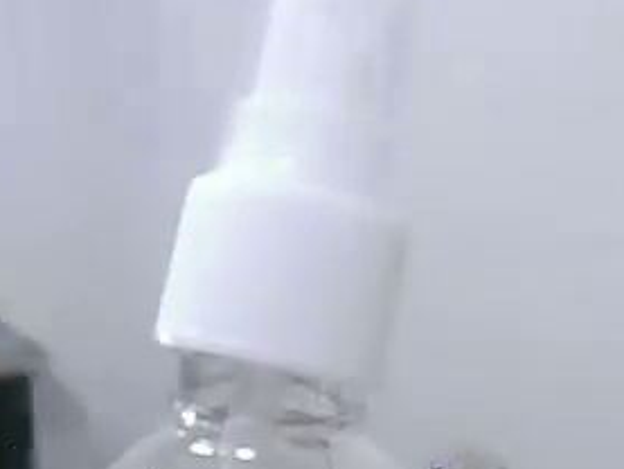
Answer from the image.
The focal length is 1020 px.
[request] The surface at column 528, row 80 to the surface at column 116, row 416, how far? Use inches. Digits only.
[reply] 44.5
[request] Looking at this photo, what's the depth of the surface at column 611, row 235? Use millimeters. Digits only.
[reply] 901
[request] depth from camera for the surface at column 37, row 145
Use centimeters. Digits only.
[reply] 202.8
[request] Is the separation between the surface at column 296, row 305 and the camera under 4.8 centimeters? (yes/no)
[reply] no
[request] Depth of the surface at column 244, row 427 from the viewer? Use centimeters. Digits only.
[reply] 10.9
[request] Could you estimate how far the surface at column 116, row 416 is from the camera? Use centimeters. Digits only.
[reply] 184.5
